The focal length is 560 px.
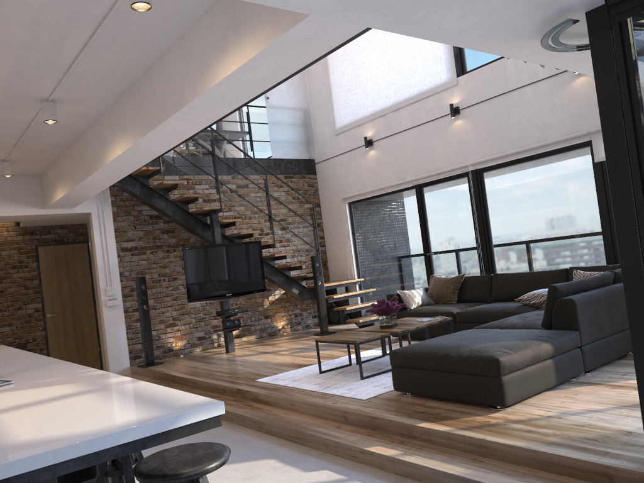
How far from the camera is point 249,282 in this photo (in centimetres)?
789

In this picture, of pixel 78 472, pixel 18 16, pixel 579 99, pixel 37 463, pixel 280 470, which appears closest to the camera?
pixel 37 463

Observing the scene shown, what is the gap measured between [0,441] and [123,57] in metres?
3.07

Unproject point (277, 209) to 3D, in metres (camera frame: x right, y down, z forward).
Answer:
(-0.66, -0.61, 8.27)

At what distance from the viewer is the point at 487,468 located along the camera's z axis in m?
2.92

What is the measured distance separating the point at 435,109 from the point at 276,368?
13.8ft

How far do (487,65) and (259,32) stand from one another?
493cm

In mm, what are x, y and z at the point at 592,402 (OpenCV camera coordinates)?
(1681, 950, 3470)

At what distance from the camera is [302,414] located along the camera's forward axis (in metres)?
4.45

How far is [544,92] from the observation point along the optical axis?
6.49 meters

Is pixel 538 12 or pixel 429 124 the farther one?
pixel 429 124

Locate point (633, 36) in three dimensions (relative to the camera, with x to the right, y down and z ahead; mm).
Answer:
(1351, -927, 2417)

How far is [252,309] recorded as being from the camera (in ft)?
29.4

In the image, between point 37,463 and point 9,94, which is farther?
point 9,94

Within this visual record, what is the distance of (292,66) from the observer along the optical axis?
3217 mm

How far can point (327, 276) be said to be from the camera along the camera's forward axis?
391 inches

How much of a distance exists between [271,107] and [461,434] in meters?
7.37

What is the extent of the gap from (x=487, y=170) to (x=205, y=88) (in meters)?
4.77

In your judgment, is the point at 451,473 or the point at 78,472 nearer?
the point at 78,472

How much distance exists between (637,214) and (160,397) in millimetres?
2096

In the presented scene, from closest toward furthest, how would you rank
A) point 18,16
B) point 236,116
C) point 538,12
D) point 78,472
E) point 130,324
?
point 78,472 < point 538,12 < point 18,16 < point 130,324 < point 236,116

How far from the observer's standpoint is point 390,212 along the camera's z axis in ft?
28.6

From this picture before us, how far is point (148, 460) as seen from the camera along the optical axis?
81.3 inches
